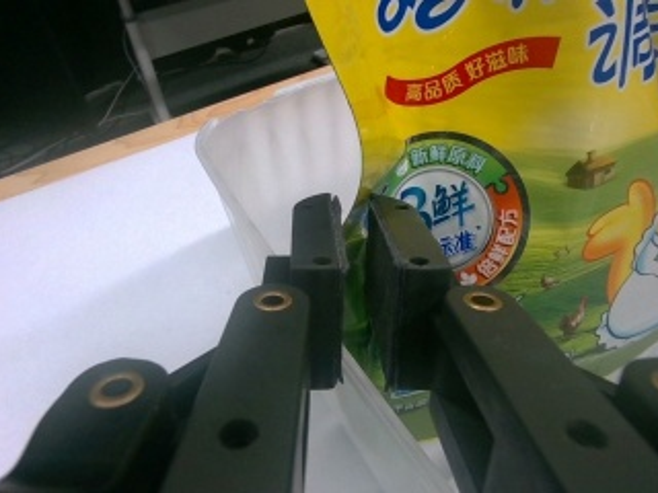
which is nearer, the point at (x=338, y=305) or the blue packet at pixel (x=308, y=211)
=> not in this picture
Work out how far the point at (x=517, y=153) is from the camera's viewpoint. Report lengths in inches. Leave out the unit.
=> 4.2
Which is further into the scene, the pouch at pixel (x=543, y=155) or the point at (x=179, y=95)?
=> point at (x=179, y=95)
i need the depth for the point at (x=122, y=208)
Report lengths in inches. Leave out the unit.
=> 11.0
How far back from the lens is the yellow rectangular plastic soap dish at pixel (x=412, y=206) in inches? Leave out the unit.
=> no yellow rectangular plastic soap dish in this image
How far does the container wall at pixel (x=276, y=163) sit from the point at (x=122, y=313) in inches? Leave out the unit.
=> 4.3
